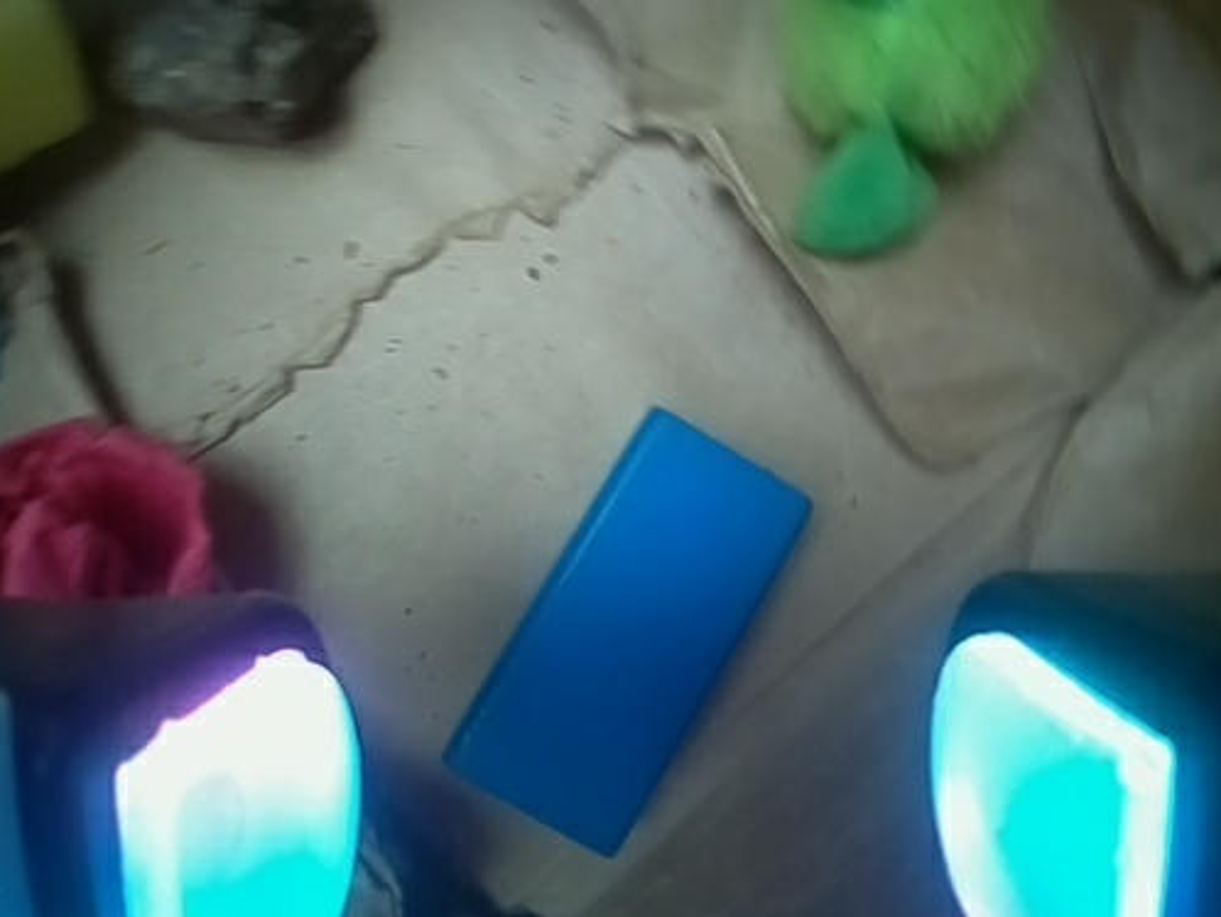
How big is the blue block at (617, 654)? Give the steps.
Actual size ≈ 6.5 cm
Edges: (526, 810), (736, 454)
Size in pixels = √((736 - 526)² + (810 - 454)²) = 413 px
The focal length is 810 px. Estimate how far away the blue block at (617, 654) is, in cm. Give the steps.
Distance = focal length × actual size / size in pixels = 810 × 6.5 / 413 = 12.7 cm
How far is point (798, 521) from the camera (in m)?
0.128
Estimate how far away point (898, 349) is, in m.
0.129
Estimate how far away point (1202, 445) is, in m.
0.120
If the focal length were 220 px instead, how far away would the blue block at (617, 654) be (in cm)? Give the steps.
Distance = focal length × actual size / size in pixels = 220 × 6.5 / 413 = 3.5 cm
